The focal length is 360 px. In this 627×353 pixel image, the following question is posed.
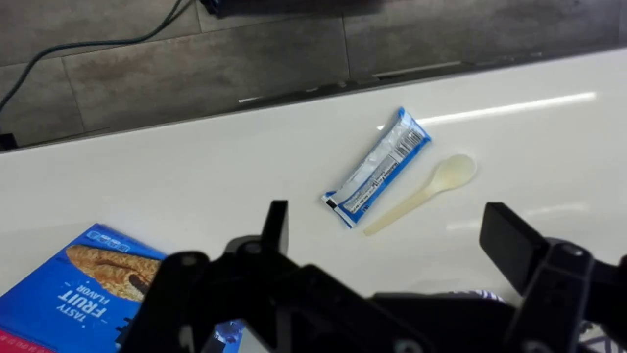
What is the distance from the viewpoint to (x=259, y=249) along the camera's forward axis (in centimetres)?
11.4

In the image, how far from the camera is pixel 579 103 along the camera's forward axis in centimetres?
39.4

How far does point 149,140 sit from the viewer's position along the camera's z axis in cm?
39.7

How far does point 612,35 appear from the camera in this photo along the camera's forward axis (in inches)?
50.12

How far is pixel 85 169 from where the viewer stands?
1.327 ft

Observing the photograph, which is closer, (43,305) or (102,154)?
(43,305)

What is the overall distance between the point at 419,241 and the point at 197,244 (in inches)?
10.42

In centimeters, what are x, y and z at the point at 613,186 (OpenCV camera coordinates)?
(34.7, 1.0, 42.0)

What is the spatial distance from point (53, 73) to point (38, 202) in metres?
1.07

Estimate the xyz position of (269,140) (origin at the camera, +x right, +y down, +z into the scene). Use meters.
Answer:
(-0.052, -0.041, 0.397)

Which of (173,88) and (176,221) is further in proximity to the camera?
(173,88)

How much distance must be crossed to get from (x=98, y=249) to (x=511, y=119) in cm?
47.5

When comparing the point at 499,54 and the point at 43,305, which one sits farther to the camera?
the point at 499,54

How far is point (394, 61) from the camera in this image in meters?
1.26

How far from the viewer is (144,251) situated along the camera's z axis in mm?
415

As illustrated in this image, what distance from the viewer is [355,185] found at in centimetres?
39.3

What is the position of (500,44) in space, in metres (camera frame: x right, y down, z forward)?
(0.646, -0.467, 1.259)

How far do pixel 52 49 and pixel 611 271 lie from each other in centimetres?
153.7

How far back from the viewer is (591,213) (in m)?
0.43

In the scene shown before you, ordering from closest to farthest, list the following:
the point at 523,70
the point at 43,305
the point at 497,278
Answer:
the point at 43,305
the point at 523,70
the point at 497,278

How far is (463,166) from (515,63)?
12.2cm

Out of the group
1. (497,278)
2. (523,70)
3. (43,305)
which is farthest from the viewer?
(497,278)

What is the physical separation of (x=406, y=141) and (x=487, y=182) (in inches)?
4.49
